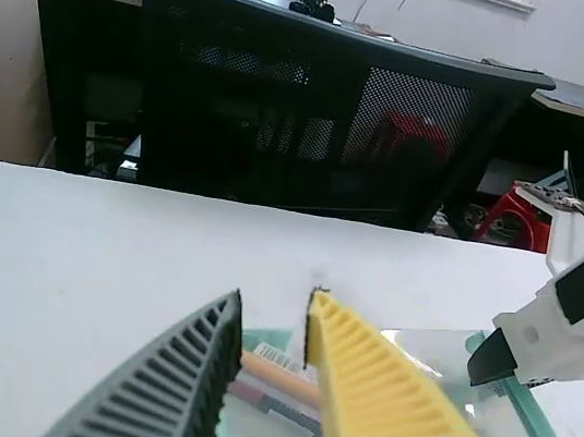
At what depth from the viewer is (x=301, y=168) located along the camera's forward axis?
0.65 m

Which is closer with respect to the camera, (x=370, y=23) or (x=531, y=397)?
(x=531, y=397)

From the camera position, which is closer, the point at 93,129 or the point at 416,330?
the point at 416,330

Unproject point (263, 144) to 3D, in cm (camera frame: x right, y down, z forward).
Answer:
(-3.6, -9.5, 62.4)

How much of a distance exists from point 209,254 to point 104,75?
124.0 cm

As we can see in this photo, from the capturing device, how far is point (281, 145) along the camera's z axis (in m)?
0.62

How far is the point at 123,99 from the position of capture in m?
1.52

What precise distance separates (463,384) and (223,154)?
1.317 ft

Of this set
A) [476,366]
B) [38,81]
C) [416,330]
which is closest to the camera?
[476,366]

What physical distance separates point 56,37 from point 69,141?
0.946 ft

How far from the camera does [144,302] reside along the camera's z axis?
0.36 meters

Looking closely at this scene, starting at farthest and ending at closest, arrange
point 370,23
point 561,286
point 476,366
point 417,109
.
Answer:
point 370,23 > point 417,109 > point 476,366 > point 561,286

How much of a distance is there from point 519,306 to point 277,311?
0.24 metres

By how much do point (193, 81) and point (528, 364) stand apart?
0.44 m

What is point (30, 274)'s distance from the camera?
13.85 inches

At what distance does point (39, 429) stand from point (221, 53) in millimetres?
390

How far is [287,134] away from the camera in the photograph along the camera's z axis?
61.1 centimetres

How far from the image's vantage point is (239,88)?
1.824 ft

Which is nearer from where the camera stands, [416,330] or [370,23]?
[416,330]

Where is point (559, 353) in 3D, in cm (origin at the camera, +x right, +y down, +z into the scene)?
(13.5, 6.8, 25.7)

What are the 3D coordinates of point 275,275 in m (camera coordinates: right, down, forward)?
(-0.014, 0.048, 0.420)

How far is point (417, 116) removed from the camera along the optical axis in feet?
1.95

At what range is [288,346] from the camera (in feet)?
1.16
